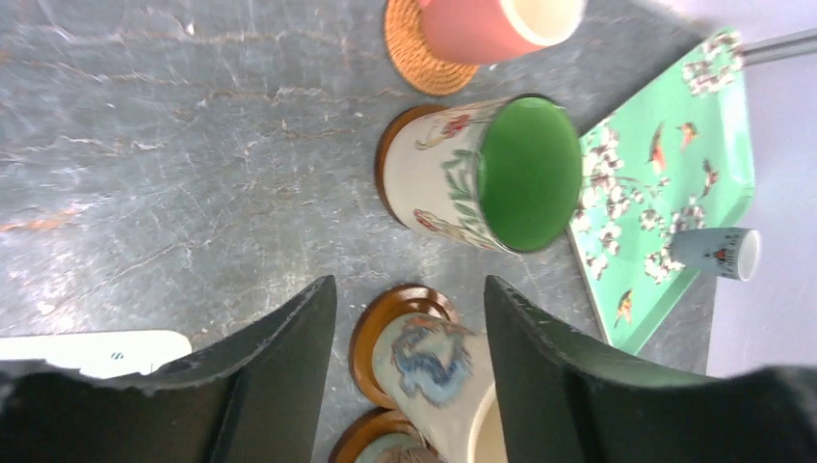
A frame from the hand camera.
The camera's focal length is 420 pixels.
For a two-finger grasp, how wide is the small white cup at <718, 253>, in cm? 5.9 cm
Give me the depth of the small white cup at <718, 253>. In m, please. 0.540 m
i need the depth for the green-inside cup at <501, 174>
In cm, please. 29.3 cm
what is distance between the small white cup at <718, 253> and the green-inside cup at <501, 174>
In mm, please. 421 mm
